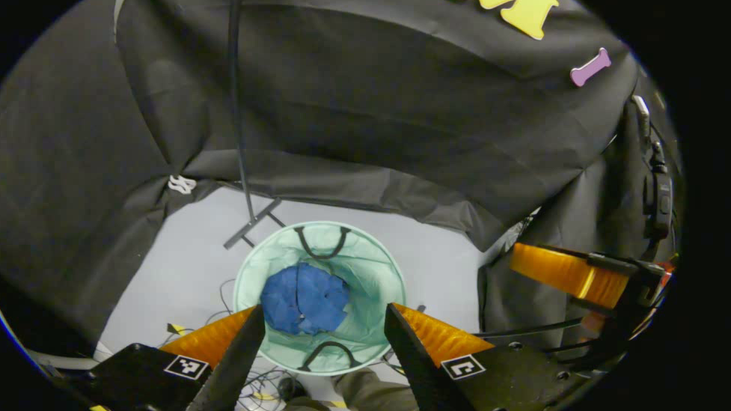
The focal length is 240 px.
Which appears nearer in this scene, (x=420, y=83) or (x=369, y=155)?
(x=420, y=83)

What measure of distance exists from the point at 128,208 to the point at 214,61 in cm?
71.2

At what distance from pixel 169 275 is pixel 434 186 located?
3.729ft

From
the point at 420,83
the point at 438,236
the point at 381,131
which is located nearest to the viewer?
the point at 420,83

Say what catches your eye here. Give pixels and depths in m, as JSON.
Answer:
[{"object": "grey floor", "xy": [188, 263], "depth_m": 0.714}]

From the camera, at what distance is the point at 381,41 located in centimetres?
41.3

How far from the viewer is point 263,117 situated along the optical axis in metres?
0.617

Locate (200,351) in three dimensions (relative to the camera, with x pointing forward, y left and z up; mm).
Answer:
(71, 73, -79)

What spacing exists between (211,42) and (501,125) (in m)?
0.804

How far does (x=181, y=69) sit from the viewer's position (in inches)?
15.93

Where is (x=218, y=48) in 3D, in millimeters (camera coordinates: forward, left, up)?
(382, 339, 451)

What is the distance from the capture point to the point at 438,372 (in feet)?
0.242

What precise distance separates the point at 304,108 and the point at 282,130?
0.124 meters

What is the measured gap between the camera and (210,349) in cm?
7.5

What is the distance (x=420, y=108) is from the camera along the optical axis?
59.0 centimetres

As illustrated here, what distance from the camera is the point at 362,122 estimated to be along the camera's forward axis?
25.53 inches

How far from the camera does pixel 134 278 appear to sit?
57.4cm

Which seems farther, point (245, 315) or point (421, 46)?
point (421, 46)
